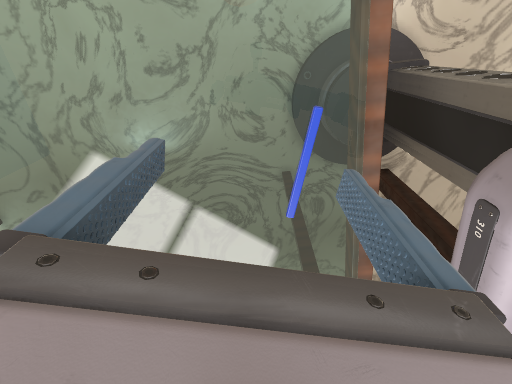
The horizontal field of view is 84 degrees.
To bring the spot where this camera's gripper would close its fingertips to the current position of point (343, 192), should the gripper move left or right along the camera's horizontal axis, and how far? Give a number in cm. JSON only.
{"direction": "right", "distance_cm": 6.3}

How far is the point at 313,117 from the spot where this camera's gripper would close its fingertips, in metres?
0.155

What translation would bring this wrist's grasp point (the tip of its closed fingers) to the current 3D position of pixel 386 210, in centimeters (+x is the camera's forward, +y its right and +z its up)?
(-5.7, 7.1, -2.6)

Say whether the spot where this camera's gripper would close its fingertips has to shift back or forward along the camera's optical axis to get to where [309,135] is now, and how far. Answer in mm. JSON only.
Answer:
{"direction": "forward", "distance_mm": 130}

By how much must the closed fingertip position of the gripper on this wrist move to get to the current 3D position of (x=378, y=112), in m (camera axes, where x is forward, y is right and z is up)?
(0.148, 0.155, 0.083)

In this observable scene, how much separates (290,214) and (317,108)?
14.2 centimetres

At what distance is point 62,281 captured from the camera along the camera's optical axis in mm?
64

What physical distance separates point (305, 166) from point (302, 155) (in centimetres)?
1.5

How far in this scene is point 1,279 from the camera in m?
0.061

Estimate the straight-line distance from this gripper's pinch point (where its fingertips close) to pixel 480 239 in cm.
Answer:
23.1

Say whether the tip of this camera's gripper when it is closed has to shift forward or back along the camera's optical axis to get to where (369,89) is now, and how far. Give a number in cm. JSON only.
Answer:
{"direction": "forward", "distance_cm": 13.6}

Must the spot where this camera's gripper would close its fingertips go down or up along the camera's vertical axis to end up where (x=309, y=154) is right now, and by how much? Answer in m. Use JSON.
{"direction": "up", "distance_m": 0.030}

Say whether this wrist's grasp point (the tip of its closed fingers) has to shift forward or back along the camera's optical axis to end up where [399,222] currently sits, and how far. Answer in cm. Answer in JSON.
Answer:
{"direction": "back", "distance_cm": 6.6}

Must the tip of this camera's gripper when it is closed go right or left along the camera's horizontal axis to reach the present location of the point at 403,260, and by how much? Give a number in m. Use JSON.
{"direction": "right", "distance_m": 0.065}

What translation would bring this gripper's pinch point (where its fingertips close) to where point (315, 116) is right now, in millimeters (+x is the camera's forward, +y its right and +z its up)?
(120, 70, 71)

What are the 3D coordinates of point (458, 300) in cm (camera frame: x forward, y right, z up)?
(8.0, 5.7, -3.1)

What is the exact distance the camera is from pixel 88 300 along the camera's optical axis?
60mm

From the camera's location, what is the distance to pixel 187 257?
78mm

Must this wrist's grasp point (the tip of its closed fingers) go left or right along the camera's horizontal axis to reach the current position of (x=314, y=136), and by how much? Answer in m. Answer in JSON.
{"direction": "right", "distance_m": 0.071}
